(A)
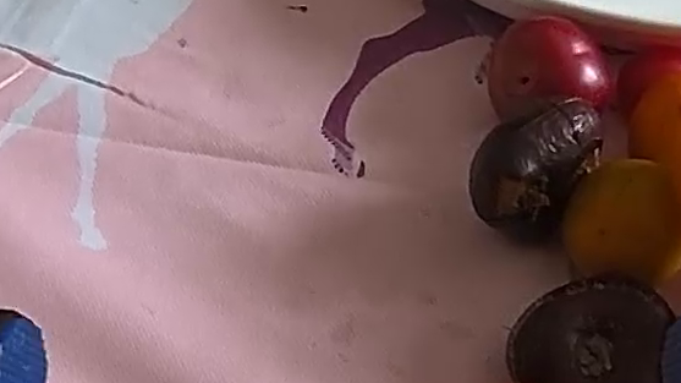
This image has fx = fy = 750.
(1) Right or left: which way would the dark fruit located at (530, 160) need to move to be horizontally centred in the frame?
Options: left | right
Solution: left
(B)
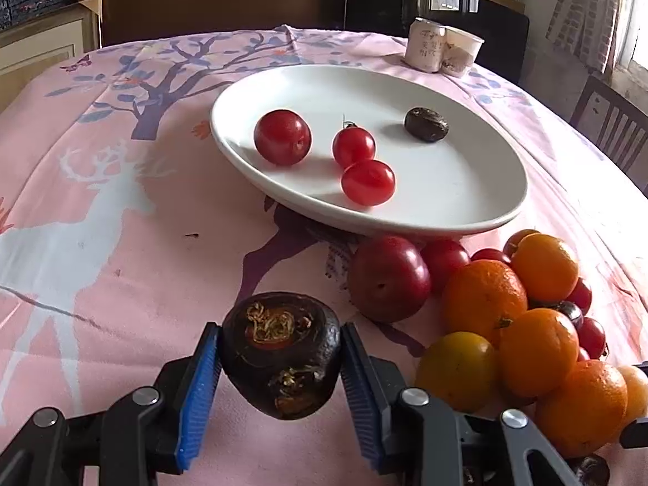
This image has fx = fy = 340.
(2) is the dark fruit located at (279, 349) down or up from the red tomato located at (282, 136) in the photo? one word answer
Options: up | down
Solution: down
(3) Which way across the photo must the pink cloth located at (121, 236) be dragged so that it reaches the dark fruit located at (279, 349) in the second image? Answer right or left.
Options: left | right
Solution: right
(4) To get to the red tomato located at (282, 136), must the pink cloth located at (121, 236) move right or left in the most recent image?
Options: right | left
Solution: right
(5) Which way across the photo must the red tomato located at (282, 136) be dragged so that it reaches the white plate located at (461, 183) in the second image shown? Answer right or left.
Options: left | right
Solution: right
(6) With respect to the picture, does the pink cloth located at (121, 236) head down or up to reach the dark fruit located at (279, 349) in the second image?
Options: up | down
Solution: down
